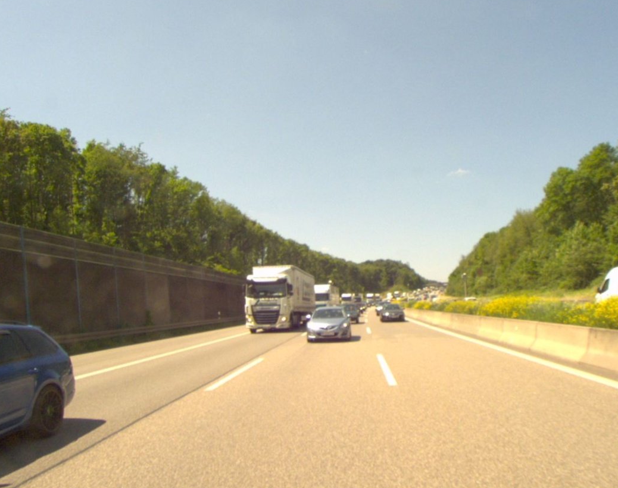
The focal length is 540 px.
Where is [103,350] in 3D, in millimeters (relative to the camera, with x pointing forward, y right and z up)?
(22220, -8565, -4547)

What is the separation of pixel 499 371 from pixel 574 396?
10.9 feet

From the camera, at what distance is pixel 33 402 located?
247 inches

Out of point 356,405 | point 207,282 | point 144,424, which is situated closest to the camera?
point 144,424

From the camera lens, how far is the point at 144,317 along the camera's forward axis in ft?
104

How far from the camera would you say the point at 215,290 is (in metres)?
47.7

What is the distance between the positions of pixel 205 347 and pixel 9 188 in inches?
2388

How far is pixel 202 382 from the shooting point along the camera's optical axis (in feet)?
38.7

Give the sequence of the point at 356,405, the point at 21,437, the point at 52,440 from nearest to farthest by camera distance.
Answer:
the point at 21,437 → the point at 52,440 → the point at 356,405

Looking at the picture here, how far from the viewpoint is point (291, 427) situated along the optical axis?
713 centimetres

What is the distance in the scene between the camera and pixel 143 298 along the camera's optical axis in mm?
31838

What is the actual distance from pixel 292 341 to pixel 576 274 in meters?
68.5

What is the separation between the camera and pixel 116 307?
28322mm

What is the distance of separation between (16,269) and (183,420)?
612 inches

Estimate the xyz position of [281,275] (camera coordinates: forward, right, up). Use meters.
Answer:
(31.67, -1.65, -1.99)

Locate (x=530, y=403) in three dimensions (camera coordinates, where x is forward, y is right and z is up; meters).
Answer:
(8.18, 3.44, -2.50)

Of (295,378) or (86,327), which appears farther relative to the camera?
(86,327)

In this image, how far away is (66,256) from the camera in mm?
24227

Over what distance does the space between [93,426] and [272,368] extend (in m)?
6.62

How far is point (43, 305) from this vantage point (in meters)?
21.8

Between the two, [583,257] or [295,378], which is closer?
[295,378]

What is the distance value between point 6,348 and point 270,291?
88.5ft

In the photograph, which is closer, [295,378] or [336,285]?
[295,378]
